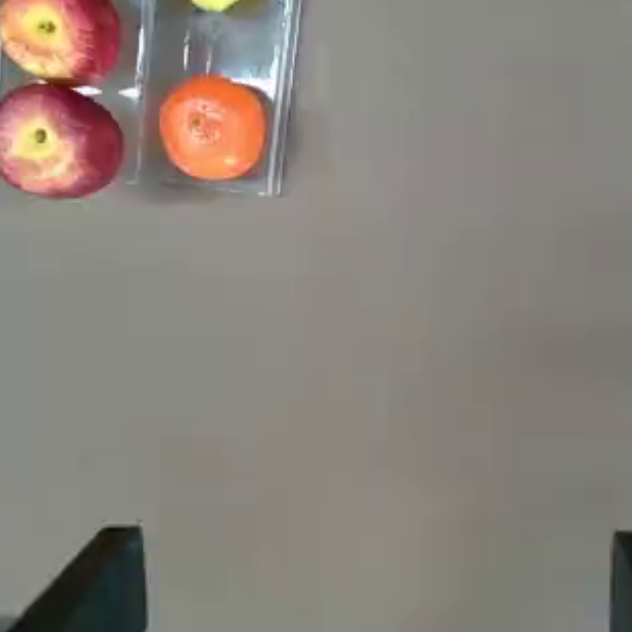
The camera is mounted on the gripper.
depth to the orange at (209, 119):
55.9 centimetres.
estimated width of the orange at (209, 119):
7.3 centimetres.
